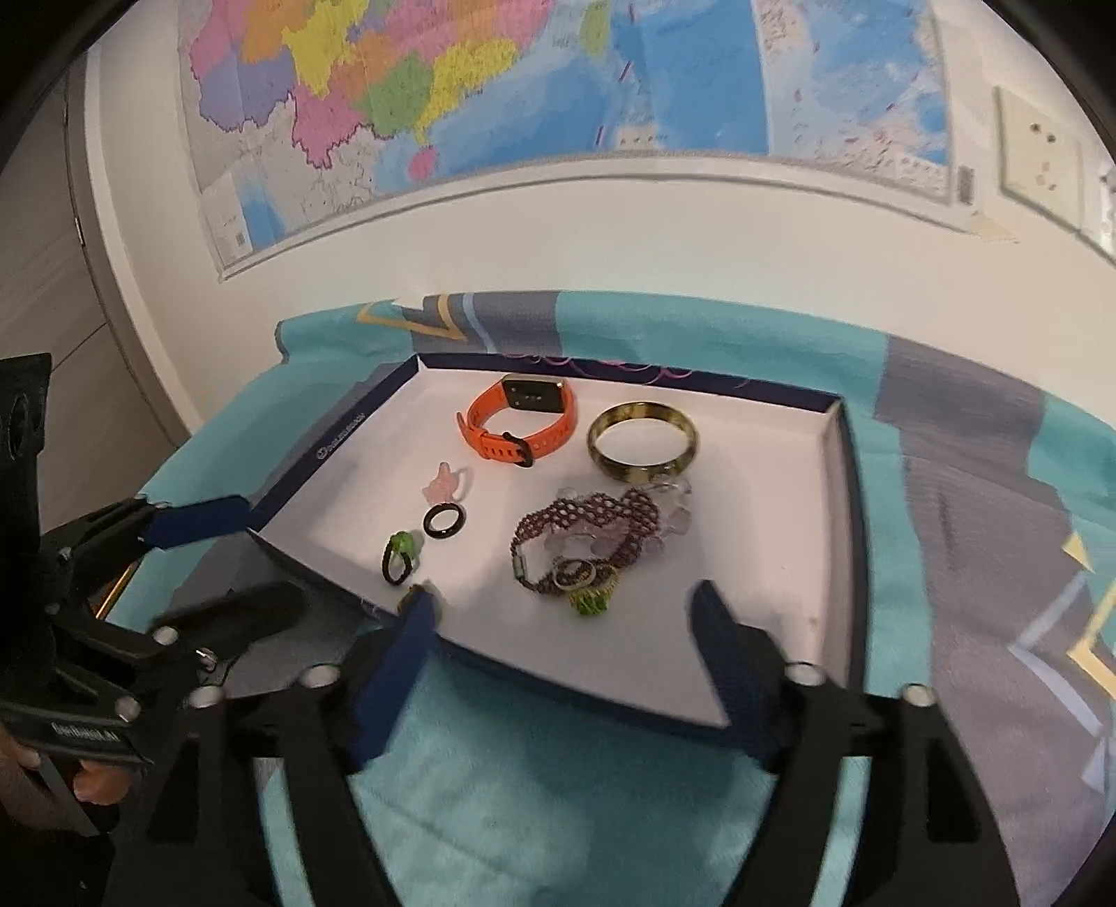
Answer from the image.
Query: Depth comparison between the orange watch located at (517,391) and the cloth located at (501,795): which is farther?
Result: The orange watch is the farther one.
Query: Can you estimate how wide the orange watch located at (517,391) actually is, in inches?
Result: Maybe 3 inches.
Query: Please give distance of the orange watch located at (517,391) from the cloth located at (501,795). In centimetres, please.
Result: I'd say 22 centimetres.
